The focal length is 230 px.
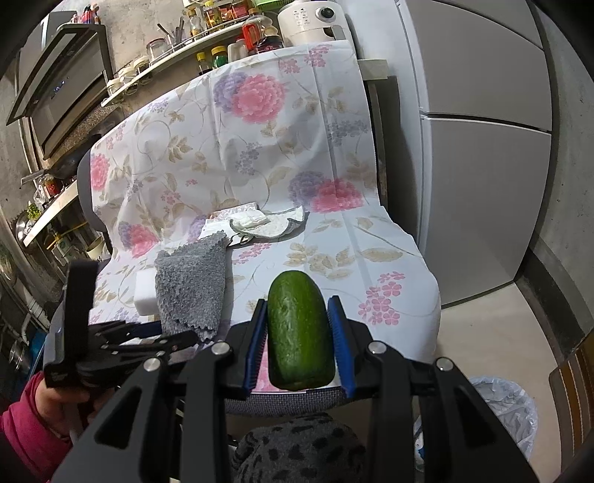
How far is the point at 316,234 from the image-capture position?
366mm

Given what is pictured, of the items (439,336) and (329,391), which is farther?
(439,336)

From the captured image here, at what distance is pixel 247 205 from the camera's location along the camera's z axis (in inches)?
18.65

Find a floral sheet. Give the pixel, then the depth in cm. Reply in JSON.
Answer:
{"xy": [334, 237], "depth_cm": 33.9}

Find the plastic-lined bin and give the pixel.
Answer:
[509,415]

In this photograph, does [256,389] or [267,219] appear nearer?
[256,389]

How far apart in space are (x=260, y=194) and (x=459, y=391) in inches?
18.39

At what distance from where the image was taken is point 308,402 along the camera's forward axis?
170 mm

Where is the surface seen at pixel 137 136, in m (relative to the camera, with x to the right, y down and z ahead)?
(-0.371, -0.266, 0.390)

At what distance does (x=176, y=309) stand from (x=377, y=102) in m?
0.568

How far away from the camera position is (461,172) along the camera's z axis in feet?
1.227

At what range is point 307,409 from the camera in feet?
0.562

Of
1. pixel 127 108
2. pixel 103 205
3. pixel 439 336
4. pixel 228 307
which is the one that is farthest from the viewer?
pixel 127 108

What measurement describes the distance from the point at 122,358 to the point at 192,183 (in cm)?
40.3

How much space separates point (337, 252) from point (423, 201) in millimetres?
316

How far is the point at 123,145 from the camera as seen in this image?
0.402 meters

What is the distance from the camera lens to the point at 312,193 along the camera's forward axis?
0.457 meters

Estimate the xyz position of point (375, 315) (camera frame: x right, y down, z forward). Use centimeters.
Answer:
(7.7, 6.3, 20.6)

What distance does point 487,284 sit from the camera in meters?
0.595
